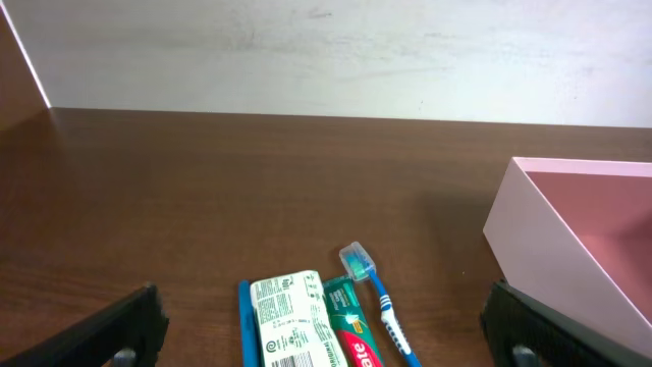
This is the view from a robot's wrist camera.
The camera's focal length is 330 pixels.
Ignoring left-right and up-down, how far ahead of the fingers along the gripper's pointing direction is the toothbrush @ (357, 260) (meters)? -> Around 0.173 meters
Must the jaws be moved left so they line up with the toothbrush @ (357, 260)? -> No
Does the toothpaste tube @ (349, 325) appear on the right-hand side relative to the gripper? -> Yes
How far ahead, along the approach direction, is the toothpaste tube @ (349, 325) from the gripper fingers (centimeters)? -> Around 10.4 centimeters
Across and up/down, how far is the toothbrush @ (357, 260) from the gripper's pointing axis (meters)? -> Right: 0.028 meters, down: 0.125 meters
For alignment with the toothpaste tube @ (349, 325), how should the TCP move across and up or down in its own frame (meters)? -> Right: 0.018 meters, down: 0.131 meters
